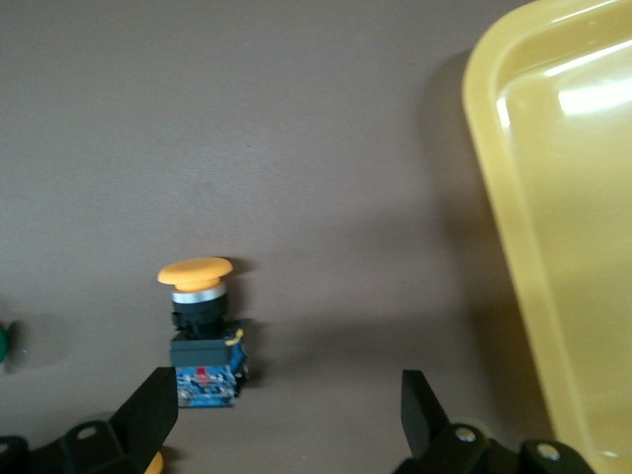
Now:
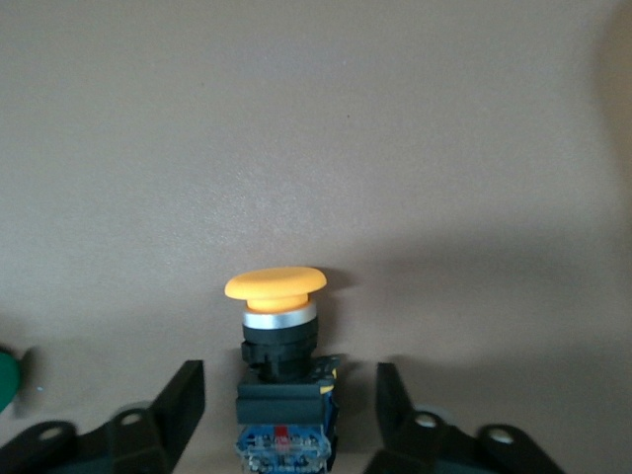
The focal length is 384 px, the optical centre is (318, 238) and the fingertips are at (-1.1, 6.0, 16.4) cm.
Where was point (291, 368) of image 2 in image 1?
[206, 329]
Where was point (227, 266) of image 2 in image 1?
[164, 256]
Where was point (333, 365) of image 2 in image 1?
[239, 326]
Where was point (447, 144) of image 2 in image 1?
[319, 167]
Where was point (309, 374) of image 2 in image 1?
[221, 333]
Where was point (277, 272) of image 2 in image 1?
[197, 263]
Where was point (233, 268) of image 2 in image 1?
[169, 258]
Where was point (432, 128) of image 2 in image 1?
[307, 156]
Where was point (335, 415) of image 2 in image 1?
[244, 360]
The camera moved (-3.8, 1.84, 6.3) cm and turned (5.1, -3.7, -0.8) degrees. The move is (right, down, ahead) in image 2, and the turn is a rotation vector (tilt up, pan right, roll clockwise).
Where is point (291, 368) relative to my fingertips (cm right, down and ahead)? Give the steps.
Match in image 1: (206, 329)
Lens distortion: small
With the camera's turn undone = (206, 329) rotated by (-5.1, 3.7, 0.8) degrees = (229, 363)
Disparity in x = 229 - 291 = -62 px
Pixels from centre = 229 - 318 = -89 px
Depth = (focal length × move right - pixels from centre × move ahead) / disparity = (384 × (-3.8) - (-89) × 6.3) / (-62) = (-1459.2 - (-560.7)) / (-62) = -898.5 / (-62) = 14.5 cm
Right of the camera = (x - centre x) × depth / focal length = (291 - 318) × 14.5 / 384 = -1.0 cm
Down from the camera = (y - centre y) × depth / focal length = (368 - 238) × 14.5 / 384 = 4.9 cm
From the fingertips = (right, down, depth) - fingertips = (-1.0, 4.9, 14.5) - (-1.1, 6.0, 16.4) = (0.1, -1.1, -1.9) cm
Between the fingers? maybe
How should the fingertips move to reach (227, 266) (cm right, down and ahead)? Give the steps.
Match in image 1: (164, 256)
Lens distortion: small
With the camera's turn undone = (164, 256) rotated by (-5.1, 3.7, 0.8) degrees = (191, 288)
Disparity in x = 191 - 227 = -36 px
Pixels from centre = 191 - 318 = -127 px
Depth = (focal length × move right - pixels from centre × move ahead) / disparity = (384 × (-3.8) - (-127) × 6.3) / (-36) = (-1459.2 - (-800.1)) / (-36) = -659.1 / (-36) = 18.3 cm
Right of the camera = (x - centre x) × depth / focal length = (227 - 318) × 18.3 / 384 = -4.3 cm
Down from the camera = (y - centre y) × depth / focal length = (266 - 238) × 18.3 / 384 = 1.3 cm
From the fingertips = (right, down, depth) - fingertips = (-4.3, 1.3, 18.3) - (-1.1, 6.0, 16.4) = (-3.2, -4.7, 1.9) cm
Between the fingers? no
